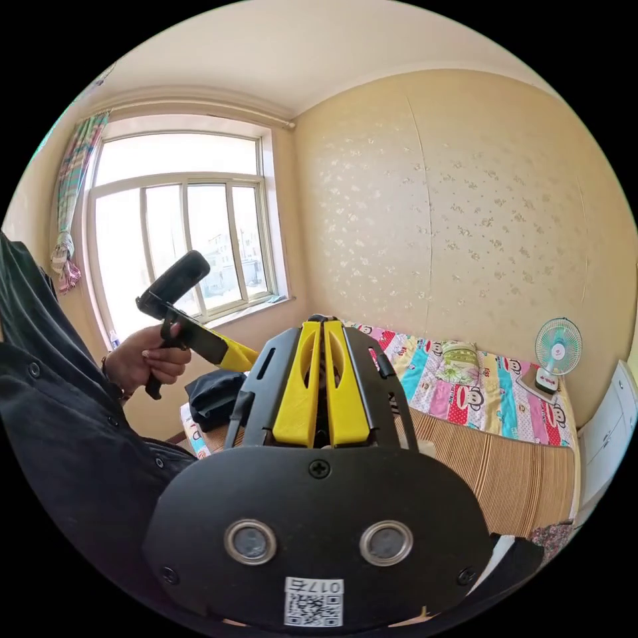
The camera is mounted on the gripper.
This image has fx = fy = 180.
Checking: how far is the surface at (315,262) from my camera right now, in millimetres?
About 1990mm

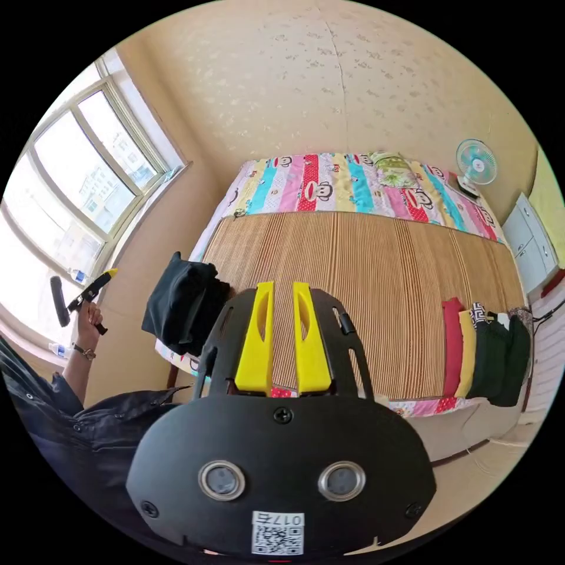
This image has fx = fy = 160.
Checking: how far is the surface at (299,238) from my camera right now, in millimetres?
About 766mm

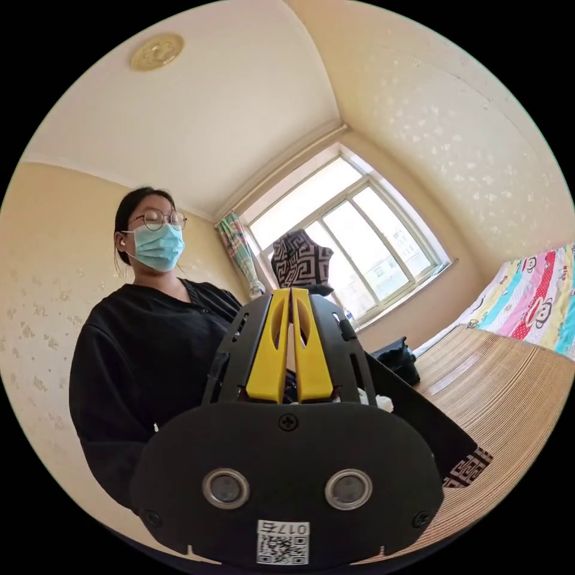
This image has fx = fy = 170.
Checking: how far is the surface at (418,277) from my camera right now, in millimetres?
About 1455mm

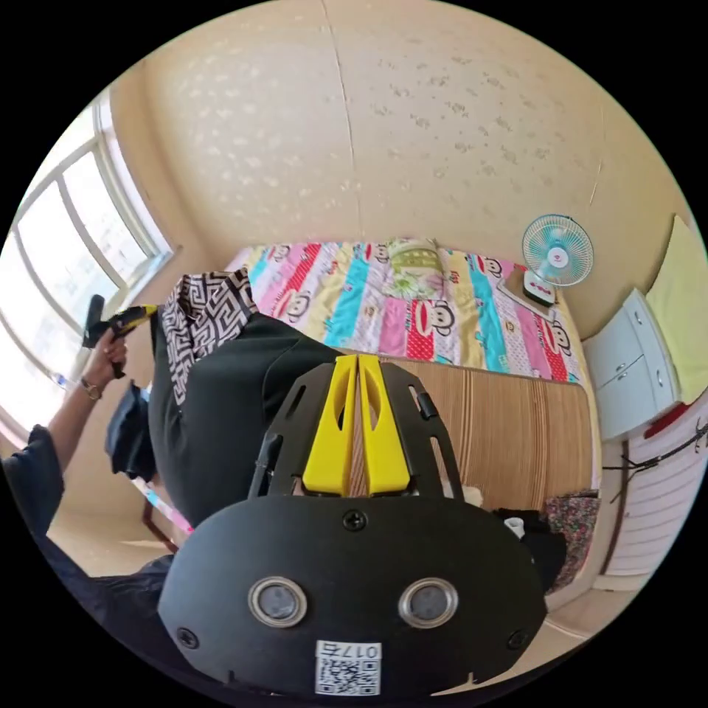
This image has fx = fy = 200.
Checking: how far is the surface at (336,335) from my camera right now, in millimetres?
About 854mm

